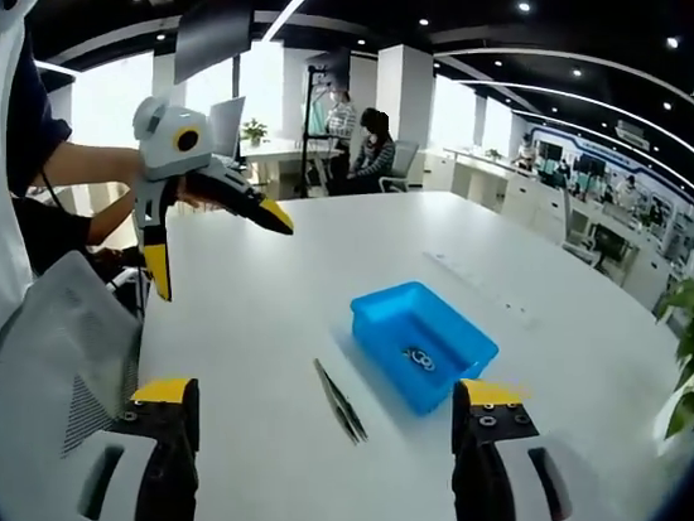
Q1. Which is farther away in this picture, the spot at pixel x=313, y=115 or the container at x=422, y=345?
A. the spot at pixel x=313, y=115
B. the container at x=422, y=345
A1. A

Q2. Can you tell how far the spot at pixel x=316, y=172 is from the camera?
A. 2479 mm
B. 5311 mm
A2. A

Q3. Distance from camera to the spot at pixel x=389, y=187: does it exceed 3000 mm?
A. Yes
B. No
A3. B

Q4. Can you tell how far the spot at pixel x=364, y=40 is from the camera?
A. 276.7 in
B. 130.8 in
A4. B

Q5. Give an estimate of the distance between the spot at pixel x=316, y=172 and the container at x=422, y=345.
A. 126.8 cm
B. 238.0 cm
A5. B

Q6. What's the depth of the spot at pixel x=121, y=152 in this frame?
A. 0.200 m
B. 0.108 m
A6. A

